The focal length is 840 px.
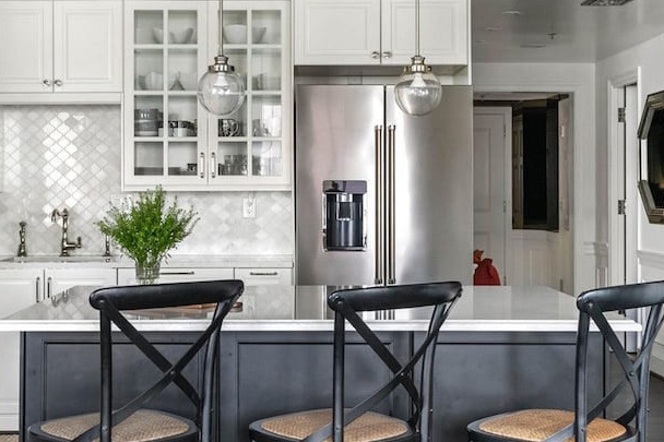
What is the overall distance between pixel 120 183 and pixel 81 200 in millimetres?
285

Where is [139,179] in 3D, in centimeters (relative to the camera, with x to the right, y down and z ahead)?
(-112, -24, 487)

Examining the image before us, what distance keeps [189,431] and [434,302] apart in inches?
29.3

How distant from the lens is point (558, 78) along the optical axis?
717 centimetres

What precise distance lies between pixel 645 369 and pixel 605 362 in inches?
18.3

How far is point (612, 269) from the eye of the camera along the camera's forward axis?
6.84 meters

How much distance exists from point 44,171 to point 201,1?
1.43 meters

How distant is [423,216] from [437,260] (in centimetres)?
25

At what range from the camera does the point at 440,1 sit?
15.3 ft

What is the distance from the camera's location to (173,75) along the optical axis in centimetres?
490

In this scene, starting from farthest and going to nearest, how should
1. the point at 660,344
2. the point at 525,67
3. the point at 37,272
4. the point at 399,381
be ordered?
the point at 525,67
the point at 660,344
the point at 37,272
the point at 399,381

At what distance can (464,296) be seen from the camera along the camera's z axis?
3.21 metres

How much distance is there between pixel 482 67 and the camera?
7182 mm

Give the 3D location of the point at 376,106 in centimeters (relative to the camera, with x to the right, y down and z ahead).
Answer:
(24, -63, 459)

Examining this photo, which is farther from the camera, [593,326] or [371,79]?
[371,79]

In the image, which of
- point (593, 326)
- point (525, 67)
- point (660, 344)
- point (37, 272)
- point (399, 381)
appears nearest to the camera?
point (399, 381)

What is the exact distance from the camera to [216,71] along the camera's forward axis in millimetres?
3011

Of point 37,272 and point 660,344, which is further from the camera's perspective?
point 660,344

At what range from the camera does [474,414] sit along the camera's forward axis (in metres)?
2.81

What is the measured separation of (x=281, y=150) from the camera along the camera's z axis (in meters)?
4.88

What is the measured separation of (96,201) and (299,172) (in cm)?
142

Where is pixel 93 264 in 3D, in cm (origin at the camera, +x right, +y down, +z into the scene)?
(-130, 24, 458)
